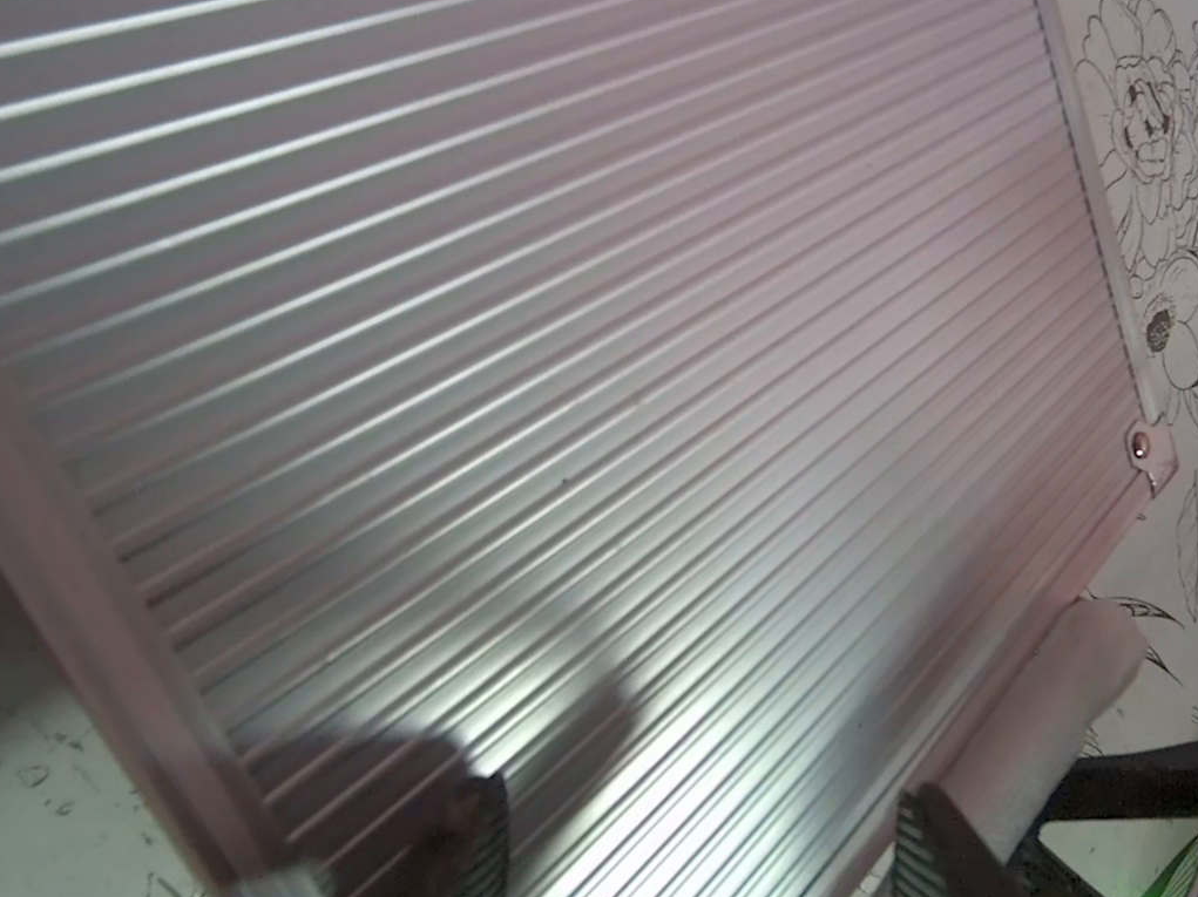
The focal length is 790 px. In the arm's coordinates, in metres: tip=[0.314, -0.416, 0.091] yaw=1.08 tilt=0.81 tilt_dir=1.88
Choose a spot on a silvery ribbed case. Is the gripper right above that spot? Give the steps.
Silvery ribbed case: pixel (466, 243)
Where the gripper would land: (636, 780)
Gap right in the picture ≈ -0.025 m
Gap up in the picture ≈ 0.066 m
Picture right, in the arm's axes = (cos(yaw), sin(yaw)) = (cos(1.08), sin(1.08)) = (0.471, 0.882)
Picture up, in the arm's axes = (-sin(yaw), cos(yaw)) = (-0.882, 0.471)
Move = gap right × picture right + gap up × picture up = -0.025 × (0.471, 0.882) + 0.066 × (-0.882, 0.471) = (-0.070, 0.009) m
New position = tip + move = (0.314, -0.416) + (-0.070, 0.009) = (0.244, -0.407) m
Length of the move = √((-0.070)² + 0.009²) = 0.071 m
Lined up (within 0.02 m)? 0.071 ≥ 0.02, so no
